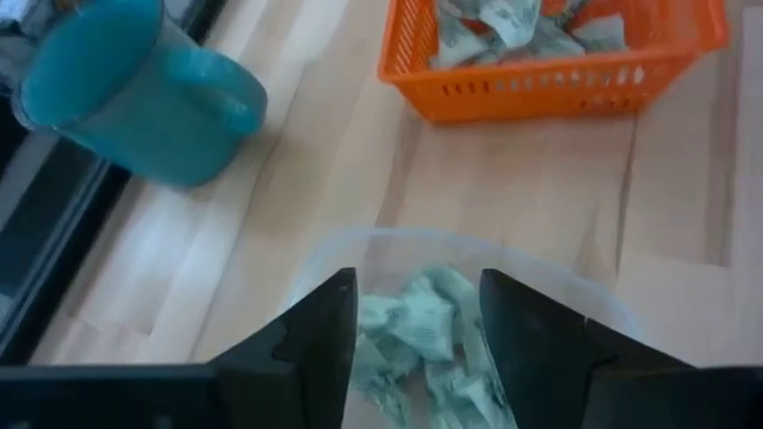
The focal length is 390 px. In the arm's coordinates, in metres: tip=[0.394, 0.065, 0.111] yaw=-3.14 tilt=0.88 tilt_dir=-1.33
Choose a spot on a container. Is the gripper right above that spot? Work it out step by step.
Container: pixel (388, 254)
Spot straight below the gripper: (454, 338)
Offset right in the picture: about -0.037 m
Offset up in the picture: about 0.054 m
Picture right, in the arm's axes = (cos(yaw), sin(yaw)) = (cos(-3.14), sin(-3.14)) = (-1.000, -0.002)
Picture up, in the arm's axes = (-sin(yaw), cos(yaw)) = (0.002, -1.000)
Move = offset right * picture right + offset up * picture up = -0.037 * (-1.000, -0.002) + 0.054 * (0.002, -1.000) = (0.037, -0.054) m
Goal = tip + move = (0.394, 0.065) + (0.037, -0.054) = (0.431, 0.011) m
Length of the move = sqrt(0.037^2 + (-0.054)^2) = 0.065 m
Lined up (within 0.02 m)? 0.065 >= 0.02, so no
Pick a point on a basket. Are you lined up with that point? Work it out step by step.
Basket: pixel (676, 29)
Spot straight below the gripper: (454, 338)
Offset right in the picture: about 0.123 m
Offset up in the picture: about 0.135 m
Picture right, in the arm's axes = (cos(yaw), sin(yaw)) = (cos(-3.14), sin(-3.14)) = (-1.000, -0.002)
Picture up, in the arm's axes = (-sin(yaw), cos(yaw)) = (0.002, -1.000)
Move = offset right * picture right + offset up * picture up = 0.123 * (-1.000, -0.002) + 0.135 * (0.002, -1.000) = (-0.123, -0.135) m
Goal = tip + move = (0.394, 0.065) + (-0.123, -0.135) = (0.271, -0.070) m
Length of the move = sqrt((-0.123)^2 + (-0.135)^2) = 0.183 m
Lined up (within 0.02 m)? 0.183 >= 0.02, so no
